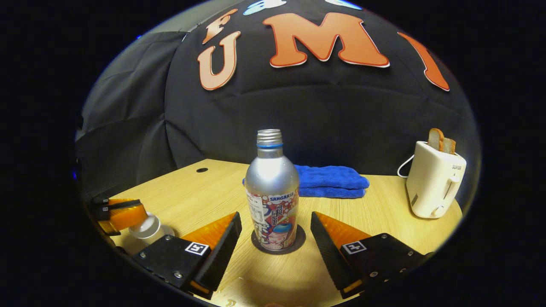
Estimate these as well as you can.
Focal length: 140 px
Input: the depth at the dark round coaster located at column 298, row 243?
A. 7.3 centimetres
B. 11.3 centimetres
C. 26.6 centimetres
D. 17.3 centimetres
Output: D
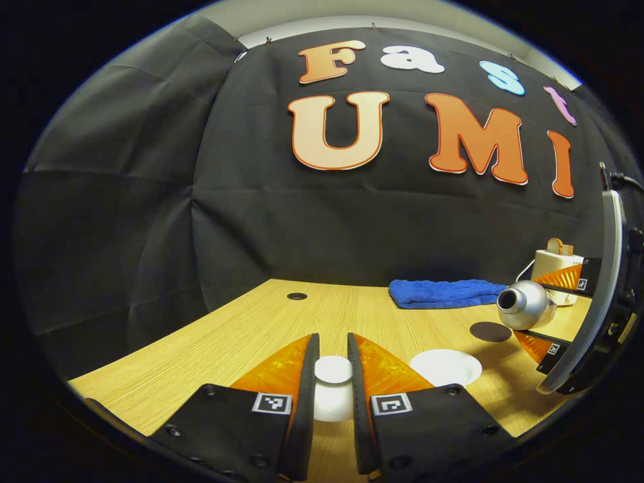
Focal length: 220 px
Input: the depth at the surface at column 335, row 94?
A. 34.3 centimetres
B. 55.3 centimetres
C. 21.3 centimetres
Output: B
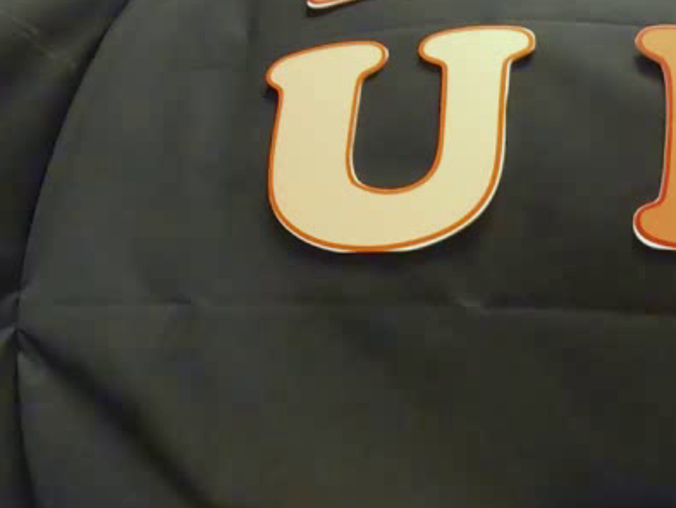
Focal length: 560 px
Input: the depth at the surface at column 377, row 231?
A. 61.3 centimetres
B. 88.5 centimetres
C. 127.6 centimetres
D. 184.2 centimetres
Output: A
